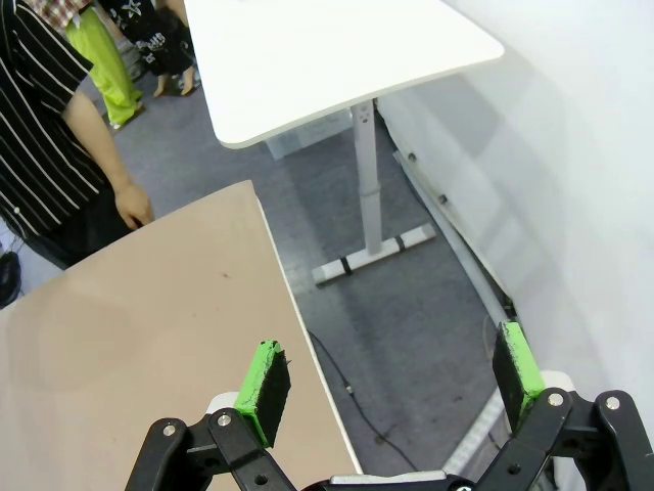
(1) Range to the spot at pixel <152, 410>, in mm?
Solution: The spot at pixel <152, 410> sits about 398 mm away.
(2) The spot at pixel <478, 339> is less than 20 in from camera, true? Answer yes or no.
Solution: No
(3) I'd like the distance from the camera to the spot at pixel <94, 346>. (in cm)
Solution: The depth is 45.0 cm.
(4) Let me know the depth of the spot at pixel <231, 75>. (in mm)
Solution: Depth: 660 mm.
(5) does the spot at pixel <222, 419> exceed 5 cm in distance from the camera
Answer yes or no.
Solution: Yes
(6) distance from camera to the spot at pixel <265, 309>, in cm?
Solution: Looks like 44.1 cm.
